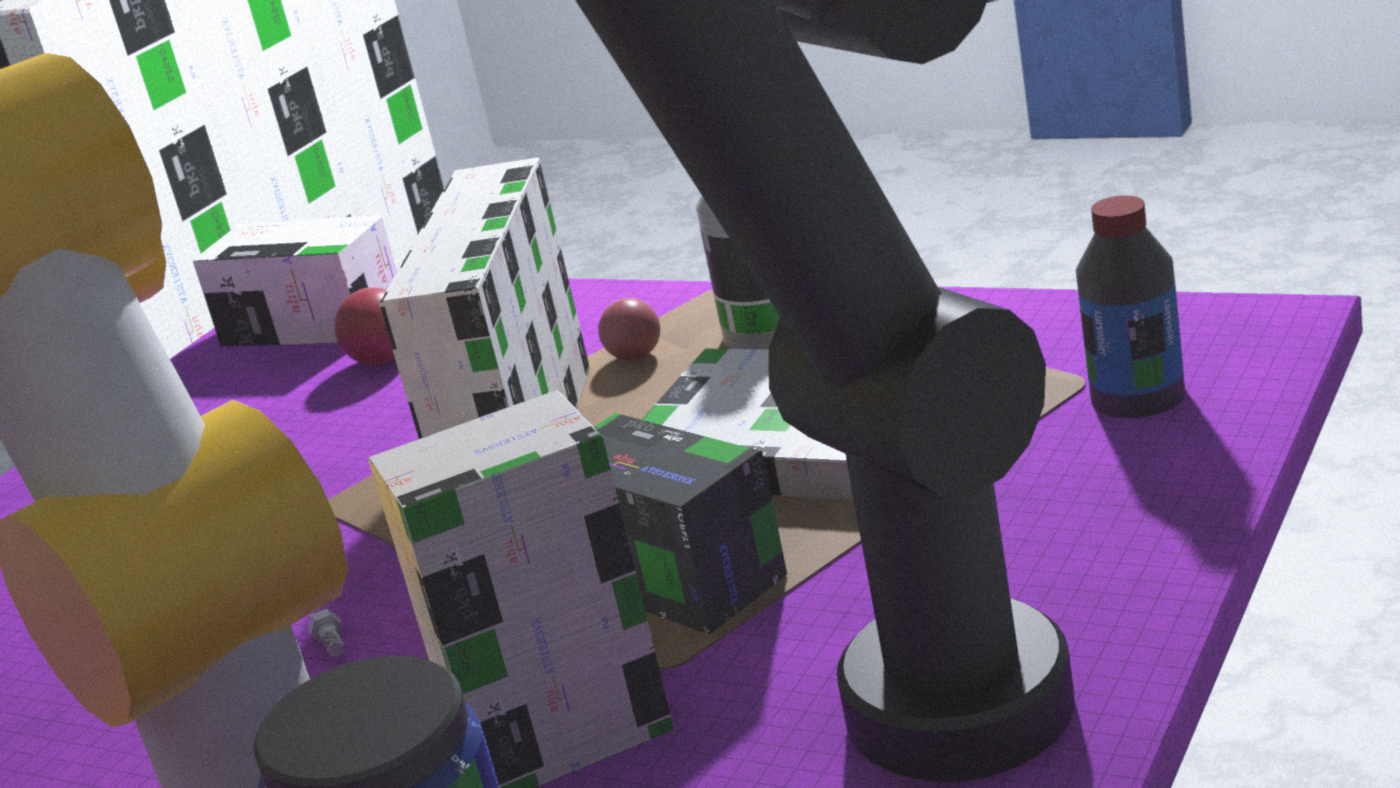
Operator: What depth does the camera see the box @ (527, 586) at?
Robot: The distance between the lens and the box @ (527, 586) is 0.882 m.
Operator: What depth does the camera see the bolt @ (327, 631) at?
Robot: The distance between the lens and the bolt @ (327, 631) is 1.065 m.
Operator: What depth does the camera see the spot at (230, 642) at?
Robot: The distance between the lens and the spot at (230, 642) is 0.810 m.
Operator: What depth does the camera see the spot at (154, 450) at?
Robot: The distance between the lens and the spot at (154, 450) is 0.799 m.
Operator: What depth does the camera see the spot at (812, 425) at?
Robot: The distance between the lens and the spot at (812, 425) is 0.836 m.
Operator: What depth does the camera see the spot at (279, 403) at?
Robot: The distance between the lens and the spot at (279, 403) is 1.389 m.
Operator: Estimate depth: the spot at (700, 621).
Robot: The spot at (700, 621) has a depth from the camera of 1.007 m.
